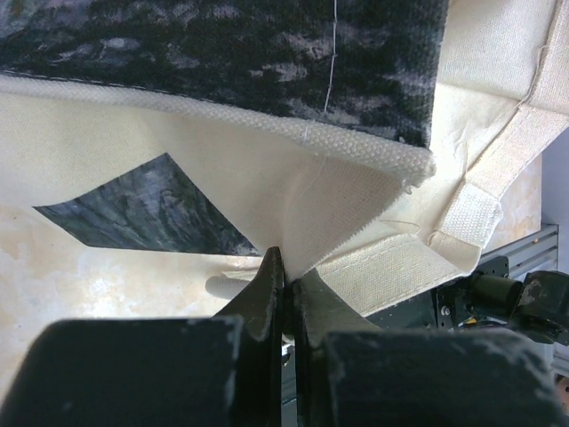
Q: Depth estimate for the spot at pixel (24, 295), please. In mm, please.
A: 240 mm
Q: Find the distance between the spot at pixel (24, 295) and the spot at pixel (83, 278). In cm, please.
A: 3.7 cm
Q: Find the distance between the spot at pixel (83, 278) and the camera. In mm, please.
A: 258 mm
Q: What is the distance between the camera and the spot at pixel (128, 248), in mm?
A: 275 mm
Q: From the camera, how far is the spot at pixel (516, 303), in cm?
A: 45.7 cm
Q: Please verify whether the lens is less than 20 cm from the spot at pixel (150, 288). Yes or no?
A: No
